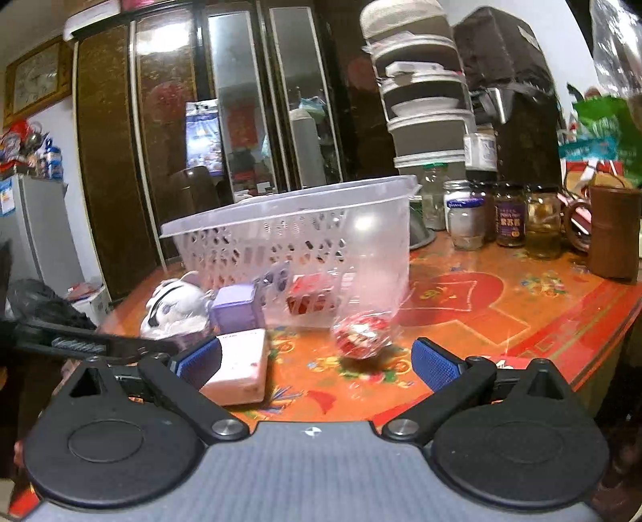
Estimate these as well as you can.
Depth-wise, how much farther is the point at 94,304 than the point at 527,391 (centimeters)? Tell me briefly.

96.1 cm more distance.

From this vantage point, how far off is the point at 419,254 (centimeters)? Tell me briefly.

It's roughly 47.1 cm from the lens.

I'd like the distance from the camera to the point at 403,328. [centimeters] Tell me briefly.

I'd say 26.9 cm.

Now find how far the point at 527,391 is from the point at 470,118. [centimeters] Tell me briefly.

About 73.8 cm apart.

How far back from the lens is the point at 325,229 (centimeters)? Tell me briefly.

It's about 24.0 cm away.

What's the camera's distance to the point at 71,254 (centimeters)? Tell me briefly.

The camera is 138.2 cm from the point at 71,254.

In this image, is the point at 470,118 over 30 cm away from the camera? (yes/no)

yes

